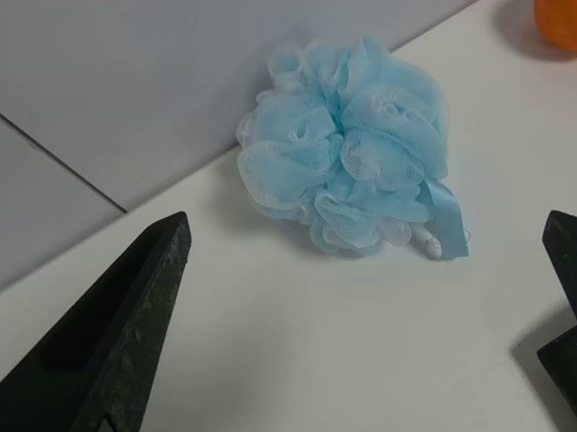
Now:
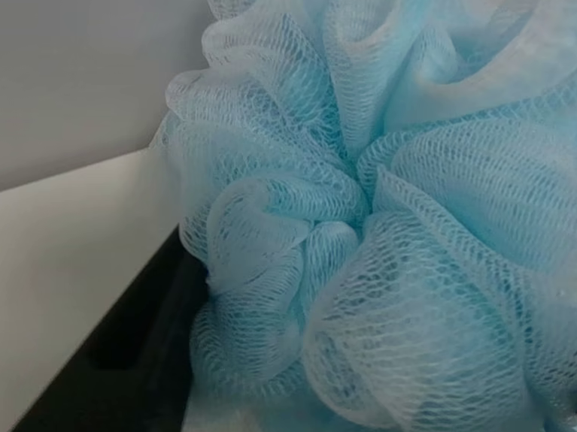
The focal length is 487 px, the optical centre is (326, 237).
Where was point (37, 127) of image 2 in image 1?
[173, 161]
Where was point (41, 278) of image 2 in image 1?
[190, 230]
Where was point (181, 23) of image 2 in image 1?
[231, 100]
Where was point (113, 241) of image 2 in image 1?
[218, 206]
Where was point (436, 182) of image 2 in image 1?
[336, 129]
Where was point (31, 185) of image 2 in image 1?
[170, 192]
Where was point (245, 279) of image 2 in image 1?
[292, 169]
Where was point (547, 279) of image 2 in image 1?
[369, 144]
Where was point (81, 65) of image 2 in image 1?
[193, 128]
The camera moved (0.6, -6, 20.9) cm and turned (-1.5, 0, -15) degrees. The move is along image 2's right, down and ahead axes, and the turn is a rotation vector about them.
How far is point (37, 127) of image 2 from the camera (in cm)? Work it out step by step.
Same point in image 1: (173, 161)
Lens distortion: small
With the camera's turn undone = (173, 161) rotated by (1.5, 0, 15) degrees = (199, 111)
Shift in x = 199 - 37 = 162 px
Pixels from centre = 199 - 326 = -127 px
Depth = (focal length · move right - pixels from centre · move ahead) / shift = (487 · 0.6 - (-127) · 20.9) / 162 = (292.2 - (-2654.3)) / 162 = 2946.5 / 162 = 18.2 cm
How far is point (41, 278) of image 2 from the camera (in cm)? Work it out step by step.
Same point in image 1: (190, 230)
Lens distortion: small
With the camera's turn undone = (190, 230) rotated by (1.5, 0, 15) degrees = (198, 182)
Shift in x = 198 - 41 = 157 px
Pixels from centre = 198 - 326 = -128 px
Depth = (focal length · move right - pixels from centre · move ahead) / shift = (487 · 0.6 - (-128) · 20.9) / 157 = (292.2 - (-2675.2)) / 157 = 2967.4 / 157 = 18.9 cm
